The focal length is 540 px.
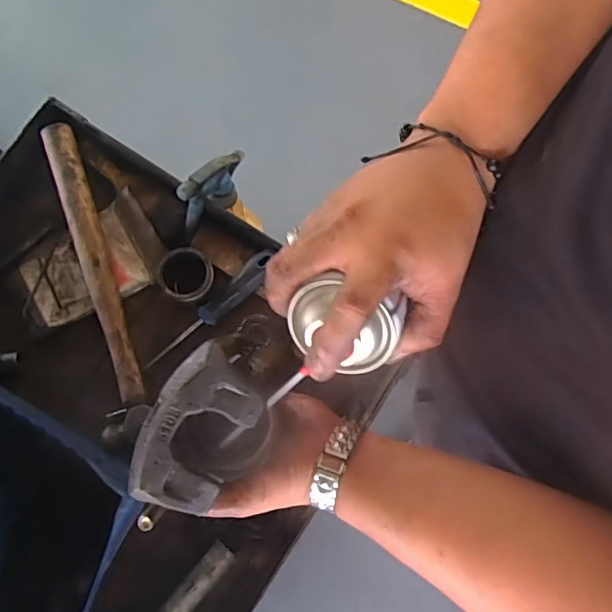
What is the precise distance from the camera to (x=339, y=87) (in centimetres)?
170.9

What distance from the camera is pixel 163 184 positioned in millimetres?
552

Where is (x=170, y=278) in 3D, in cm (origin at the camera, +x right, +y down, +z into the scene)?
(-13.6, -2.7, 54.4)

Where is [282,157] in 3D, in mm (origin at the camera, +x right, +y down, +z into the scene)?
(-76, -476, 1765)

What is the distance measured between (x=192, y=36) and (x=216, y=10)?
0.342ft

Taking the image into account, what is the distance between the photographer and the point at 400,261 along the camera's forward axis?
0.28 metres

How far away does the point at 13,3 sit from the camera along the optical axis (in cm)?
152.9

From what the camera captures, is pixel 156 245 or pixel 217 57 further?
pixel 217 57

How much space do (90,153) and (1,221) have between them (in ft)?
0.37

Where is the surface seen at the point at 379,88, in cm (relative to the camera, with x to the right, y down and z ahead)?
(22.7, -66.9, 170.2)

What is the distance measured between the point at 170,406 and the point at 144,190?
0.33 metres

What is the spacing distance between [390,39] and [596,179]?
1.60 meters

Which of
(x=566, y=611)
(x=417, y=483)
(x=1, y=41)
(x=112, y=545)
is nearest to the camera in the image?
(x=566, y=611)

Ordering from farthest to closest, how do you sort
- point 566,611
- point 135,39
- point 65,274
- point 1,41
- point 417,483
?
point 135,39 → point 1,41 → point 65,274 → point 417,483 → point 566,611

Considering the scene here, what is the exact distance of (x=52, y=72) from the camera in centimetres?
163.3

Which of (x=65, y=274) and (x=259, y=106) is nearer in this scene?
(x=65, y=274)

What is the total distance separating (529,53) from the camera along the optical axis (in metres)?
0.29

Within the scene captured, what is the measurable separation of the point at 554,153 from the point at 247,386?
0.20 m

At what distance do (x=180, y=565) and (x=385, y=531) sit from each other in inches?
9.71

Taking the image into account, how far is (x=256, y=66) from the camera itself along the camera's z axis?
1.71 metres

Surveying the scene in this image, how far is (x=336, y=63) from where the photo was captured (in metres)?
1.69

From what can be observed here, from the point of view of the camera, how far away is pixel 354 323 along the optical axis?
269mm
